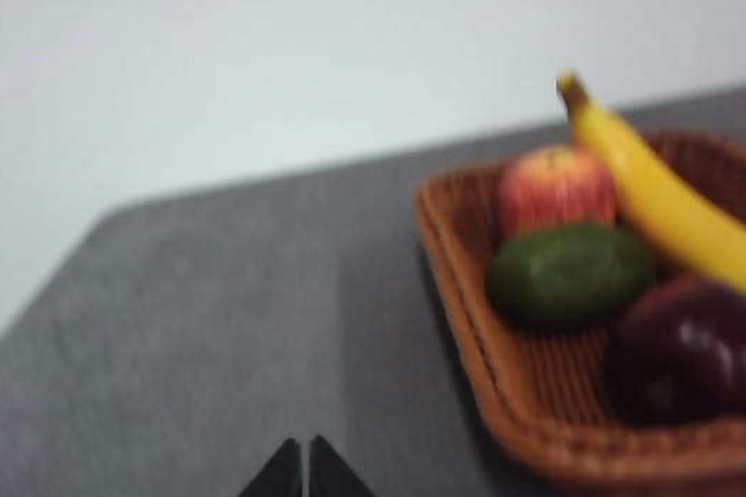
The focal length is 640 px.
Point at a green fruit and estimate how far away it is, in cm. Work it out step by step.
Pixel: (566, 275)
Opposite edges: (560, 226), (581, 325)
Apparent size = √((581 − 560)² + (325 − 226)²) = 101 px
Real size ≈ 5.2 cm
Distance from the camera = focal length × real size ÷ apparent size = 640 × 5.2 ÷ 101 = 33.0 cm
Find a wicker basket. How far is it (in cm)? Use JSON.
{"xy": [535, 380], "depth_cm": 31.0}
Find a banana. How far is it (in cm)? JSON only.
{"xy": [687, 228], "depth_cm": 33.6}
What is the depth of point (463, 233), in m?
0.429
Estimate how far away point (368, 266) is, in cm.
48.0
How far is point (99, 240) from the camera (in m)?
0.662
